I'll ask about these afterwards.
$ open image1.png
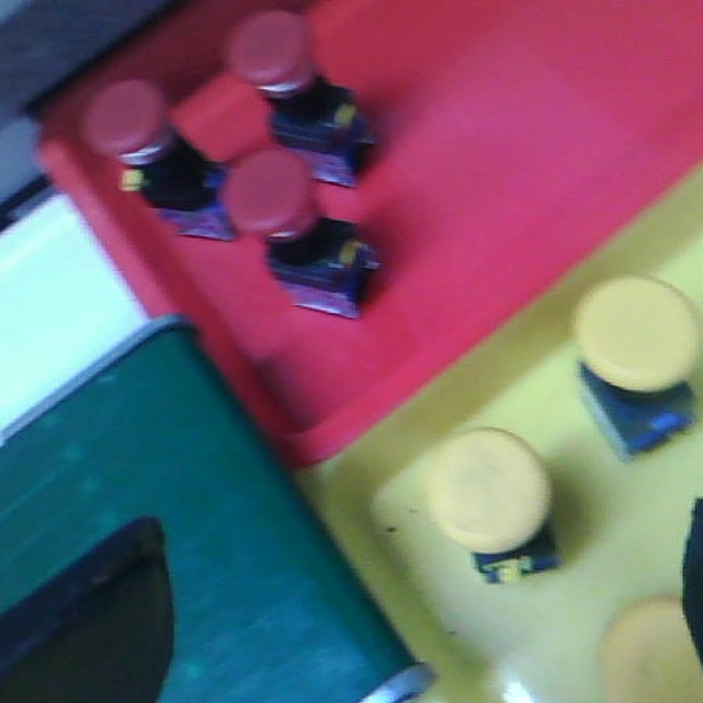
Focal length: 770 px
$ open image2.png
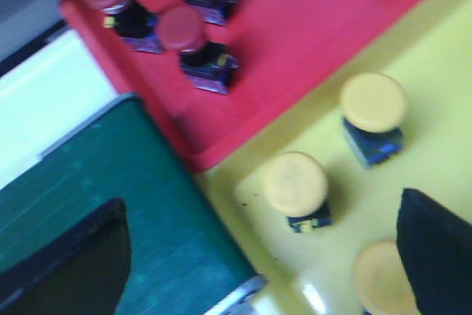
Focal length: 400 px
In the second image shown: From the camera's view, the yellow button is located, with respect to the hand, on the right.
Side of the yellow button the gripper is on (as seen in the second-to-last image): left
